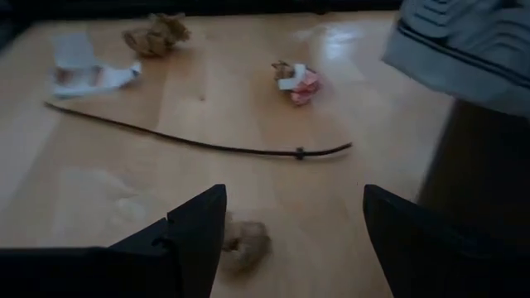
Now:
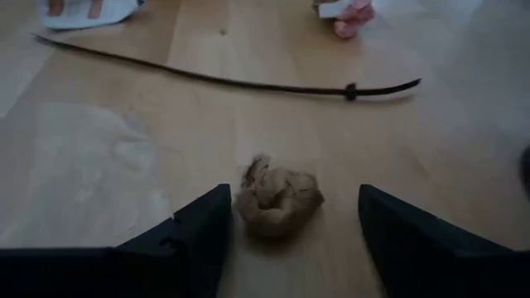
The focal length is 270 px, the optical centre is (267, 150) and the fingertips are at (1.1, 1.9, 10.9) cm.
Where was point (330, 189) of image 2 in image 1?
[278, 234]
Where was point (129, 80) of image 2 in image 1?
[125, 144]
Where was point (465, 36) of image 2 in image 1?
[393, 104]
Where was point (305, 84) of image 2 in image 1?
[266, 147]
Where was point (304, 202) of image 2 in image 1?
[256, 245]
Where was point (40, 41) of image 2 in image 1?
[48, 107]
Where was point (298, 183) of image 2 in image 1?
[250, 232]
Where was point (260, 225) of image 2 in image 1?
[224, 262]
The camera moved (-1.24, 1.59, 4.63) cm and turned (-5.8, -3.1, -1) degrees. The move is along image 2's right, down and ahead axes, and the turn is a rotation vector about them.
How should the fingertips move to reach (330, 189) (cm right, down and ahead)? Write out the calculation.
In image 1: (278, 234)
Lens distortion: small
Without the rotation = (278, 234) rotated by (5.8, 3.1, 1) degrees = (291, 205)
Parallax in x = 291 - 330 = -39 px
Pixels from centre = 291 - 267 = 24 px
Depth = (focal length * move right - pixels from centre * move ahead) / parallax = (270 * (-1.24) - 24 * 4.63) / (-39) = (-334.8 - 111.12) / (-39) = -445.92 / (-39) = 11.4 cm
Right of the camera = (x - centre x) * depth / focal length = (330 - 267) * 11.4 / 270 = 2.7 cm
Down from the camera = (y - centre y) * depth / focal length = (189 - 150) * 11.4 / 270 = 1.6 cm
Offset = (right, down, depth) - fingertips = (2.7, 1.6, 11.4) - (1.1, 1.9, 10.9) = (1.6, -0.3, 0.5) cm
Would closing now pinch that exact spot? maybe
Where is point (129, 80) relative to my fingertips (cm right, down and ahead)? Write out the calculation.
In image 1: (125, 144)
Lens distortion: small
Without the rotation = (125, 144) rotated by (5.8, 3.1, 1) degrees = (143, 115)
Parallax in y = 115 - 80 = 35 px
Pixels from centre = 115 - 150 = -35 px
Depth = (focal length * move down - pixels from centre * move ahead) / parallax = (270 * 1.59 - (-35) * 4.63) / 35 = (429.3 - (-162.05)) / 35 = 591.35 / 35 = 16.9 cm
Right of the camera = (x - centre x) * depth / focal length = (129 - 267) * 16.9 / 270 = -8.6 cm
Down from the camera = (y - centre y) * depth / focal length = (80 - 150) * 16.9 / 270 = -4.4 cm
Offset = (right, down, depth) - fingertips = (-8.6, -4.4, 16.9) - (1.1, 1.9, 10.9) = (-9.7, -6.3, 6.0) cm
Would closing now pinch that exact spot? no
